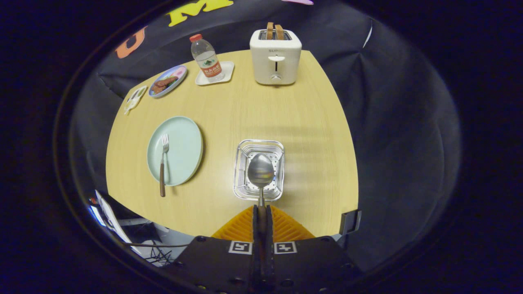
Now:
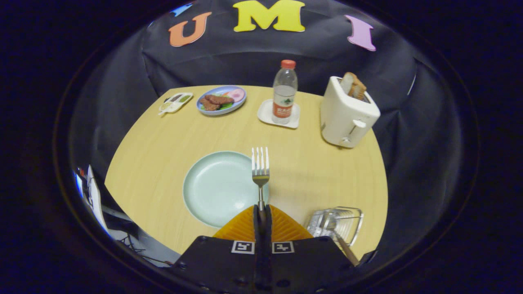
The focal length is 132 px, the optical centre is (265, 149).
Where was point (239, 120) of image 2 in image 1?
[182, 91]
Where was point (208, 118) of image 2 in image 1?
[159, 99]
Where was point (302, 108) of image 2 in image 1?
[238, 63]
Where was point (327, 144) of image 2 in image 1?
[262, 86]
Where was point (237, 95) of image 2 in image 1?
[180, 72]
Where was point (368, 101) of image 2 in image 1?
[289, 39]
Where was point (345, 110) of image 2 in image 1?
[259, 51]
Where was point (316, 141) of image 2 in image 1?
[250, 86]
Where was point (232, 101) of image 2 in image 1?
[175, 78]
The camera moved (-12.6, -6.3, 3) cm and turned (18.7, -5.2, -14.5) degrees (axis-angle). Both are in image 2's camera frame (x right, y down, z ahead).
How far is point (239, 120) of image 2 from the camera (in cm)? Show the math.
Match in image 1: (182, 91)
Lens distortion: too large to triangulate
Depth by eye ~ 42.8 cm
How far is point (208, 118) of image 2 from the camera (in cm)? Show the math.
Match in image 1: (159, 99)
Lens distortion: too large to triangulate
Depth by eye ~ 43.6 cm
